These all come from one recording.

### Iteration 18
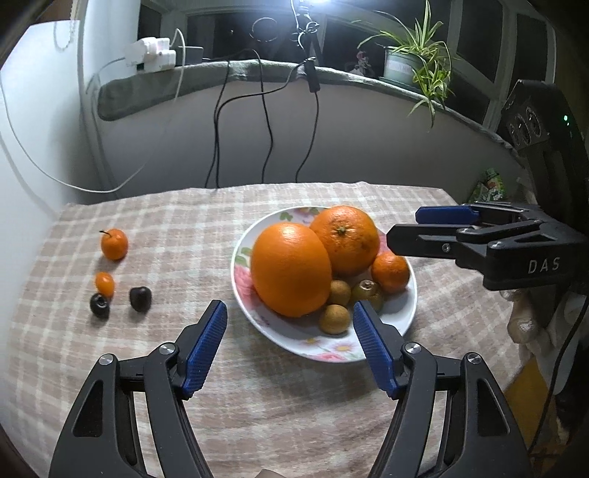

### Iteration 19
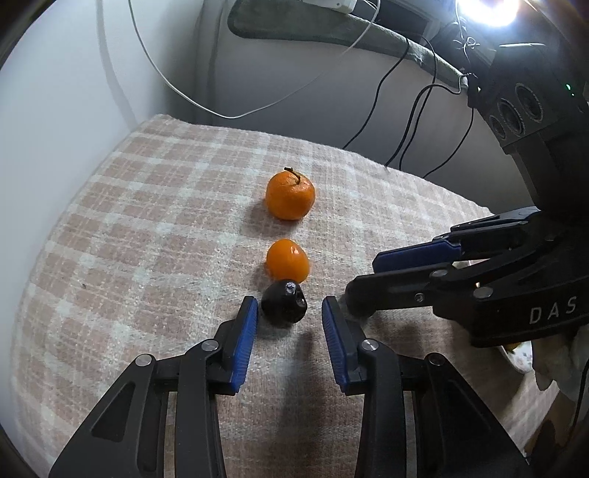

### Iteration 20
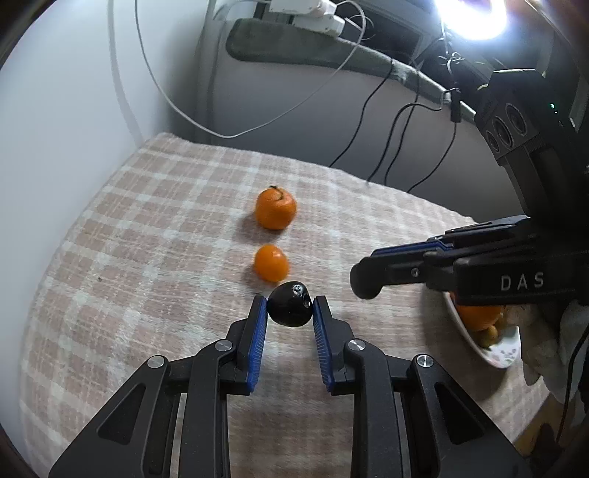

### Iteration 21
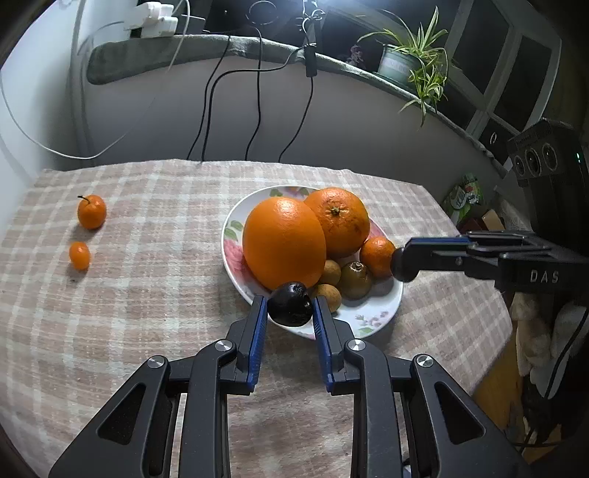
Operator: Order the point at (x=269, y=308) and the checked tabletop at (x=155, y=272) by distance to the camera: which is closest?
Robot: point at (x=269, y=308)
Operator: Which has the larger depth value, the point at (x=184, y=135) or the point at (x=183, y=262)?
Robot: point at (x=184, y=135)
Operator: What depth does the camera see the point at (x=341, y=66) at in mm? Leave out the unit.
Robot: 339
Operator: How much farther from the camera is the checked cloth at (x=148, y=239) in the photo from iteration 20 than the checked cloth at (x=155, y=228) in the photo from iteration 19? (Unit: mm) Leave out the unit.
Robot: 23
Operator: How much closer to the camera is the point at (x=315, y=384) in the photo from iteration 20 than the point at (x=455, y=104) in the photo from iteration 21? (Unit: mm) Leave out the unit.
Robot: 1059
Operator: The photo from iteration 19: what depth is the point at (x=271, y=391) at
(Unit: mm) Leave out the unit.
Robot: 97
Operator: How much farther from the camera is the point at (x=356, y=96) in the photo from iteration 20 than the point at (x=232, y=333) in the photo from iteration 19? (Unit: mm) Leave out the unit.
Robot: 242
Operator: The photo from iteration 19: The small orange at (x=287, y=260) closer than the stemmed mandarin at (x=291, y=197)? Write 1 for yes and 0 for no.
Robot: 1
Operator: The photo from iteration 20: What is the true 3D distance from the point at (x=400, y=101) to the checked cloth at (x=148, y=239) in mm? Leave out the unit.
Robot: 441
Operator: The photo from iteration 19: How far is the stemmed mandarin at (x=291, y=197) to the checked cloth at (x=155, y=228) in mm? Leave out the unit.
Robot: 98
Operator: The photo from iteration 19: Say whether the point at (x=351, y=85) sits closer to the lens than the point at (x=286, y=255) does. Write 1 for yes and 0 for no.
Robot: 0
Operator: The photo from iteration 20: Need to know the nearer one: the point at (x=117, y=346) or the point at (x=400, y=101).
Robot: point at (x=117, y=346)
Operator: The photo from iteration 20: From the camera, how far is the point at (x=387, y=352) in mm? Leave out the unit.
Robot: 149
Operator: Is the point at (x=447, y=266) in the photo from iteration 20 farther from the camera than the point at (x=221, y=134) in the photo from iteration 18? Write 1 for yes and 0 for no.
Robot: 0
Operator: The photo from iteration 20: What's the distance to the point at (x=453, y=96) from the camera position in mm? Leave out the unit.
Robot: 281
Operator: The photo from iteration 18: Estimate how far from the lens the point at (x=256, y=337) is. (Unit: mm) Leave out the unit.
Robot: 178
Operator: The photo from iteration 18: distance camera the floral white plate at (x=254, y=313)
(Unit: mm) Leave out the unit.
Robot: 164
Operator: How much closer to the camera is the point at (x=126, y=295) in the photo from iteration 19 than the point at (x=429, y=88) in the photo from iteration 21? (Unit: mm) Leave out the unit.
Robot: 195
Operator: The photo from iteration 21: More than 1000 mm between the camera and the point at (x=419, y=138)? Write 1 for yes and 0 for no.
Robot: 0
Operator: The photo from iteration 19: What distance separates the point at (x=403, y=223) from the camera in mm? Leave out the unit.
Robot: 204
